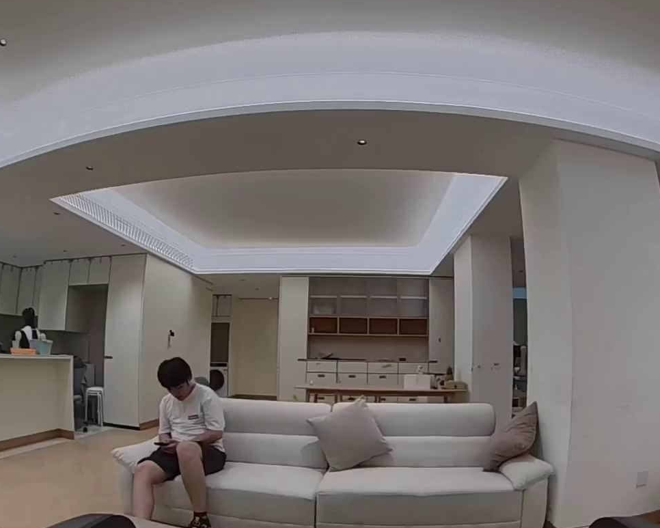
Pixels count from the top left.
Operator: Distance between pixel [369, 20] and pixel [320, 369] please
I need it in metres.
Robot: Roughly 5.04 m.
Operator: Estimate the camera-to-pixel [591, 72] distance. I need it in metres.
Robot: Roughly 1.91 m.
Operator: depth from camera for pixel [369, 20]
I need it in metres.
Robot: Roughly 1.87 m.
